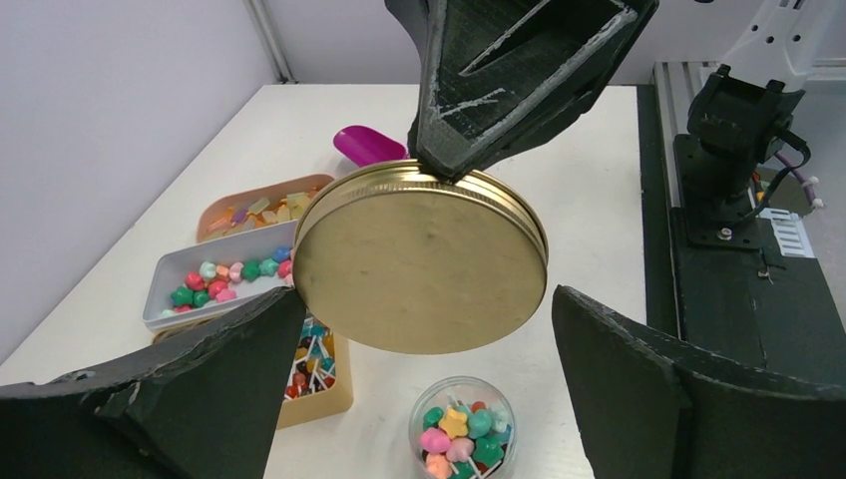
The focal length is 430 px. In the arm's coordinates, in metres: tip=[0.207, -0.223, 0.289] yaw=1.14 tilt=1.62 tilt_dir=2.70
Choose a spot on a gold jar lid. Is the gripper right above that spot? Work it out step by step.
Gold jar lid: at (421, 248)
Spot straight below the gripper: (430, 298)
Gap right in the picture ≈ 0.000 m
Gap up in the picture ≈ -0.003 m
Picture right, in the arm's axes = (cos(yaw), sin(yaw)) = (cos(1.14), sin(1.14)) = (0.418, 0.909)
Picture up, in the arm's axes = (-sin(yaw), cos(yaw)) = (-0.909, 0.418)
Move = gap right × picture right + gap up × picture up = 0.000 × (0.418, 0.909) + (-0.003) × (-0.909, 0.418) = (0.003, -0.001) m
New position = tip + move = (0.207, -0.223) + (0.003, -0.001) = (0.210, -0.224) m
Distance to move = √(0.003² + (-0.001)²) = 0.003 m
Lined up (within 0.02 m)? 0.003 < 0.02, so yes
